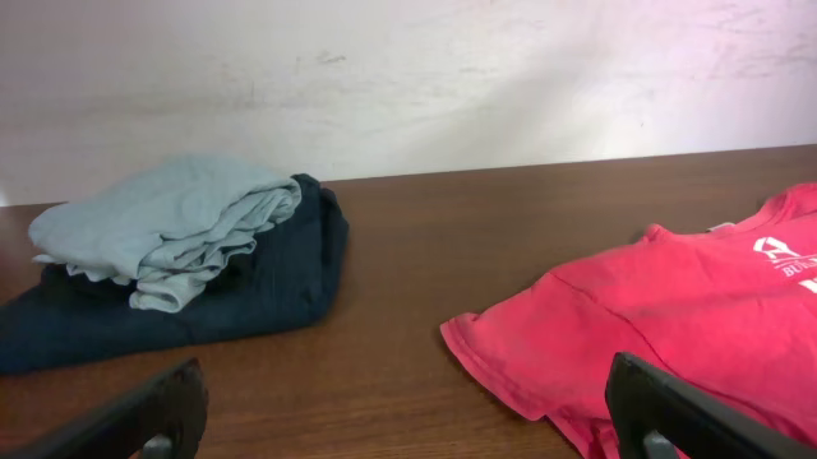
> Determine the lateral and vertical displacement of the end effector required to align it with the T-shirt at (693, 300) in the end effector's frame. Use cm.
The alignment correction needed for the T-shirt at (693, 300) in the gripper's own frame is 22.8 centimeters right and 12.3 centimeters down.
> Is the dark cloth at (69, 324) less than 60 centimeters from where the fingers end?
yes
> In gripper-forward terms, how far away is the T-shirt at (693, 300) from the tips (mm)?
Still 201 millimeters.
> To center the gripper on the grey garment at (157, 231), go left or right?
I'd say left.
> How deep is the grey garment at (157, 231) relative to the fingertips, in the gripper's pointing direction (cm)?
The grey garment at (157, 231) is 21.9 centimeters ahead.
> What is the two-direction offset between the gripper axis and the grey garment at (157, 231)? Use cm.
You'd move 19.8 centimeters left and 7.1 centimeters down.
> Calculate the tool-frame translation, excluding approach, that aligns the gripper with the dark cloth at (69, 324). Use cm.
It's 25.8 centimeters left and 12.9 centimeters down in the gripper's frame.
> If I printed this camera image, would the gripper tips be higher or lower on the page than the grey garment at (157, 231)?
The gripper tips are lower in the camera image.
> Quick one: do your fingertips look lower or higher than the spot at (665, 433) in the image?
The fingertips are higher in the image.
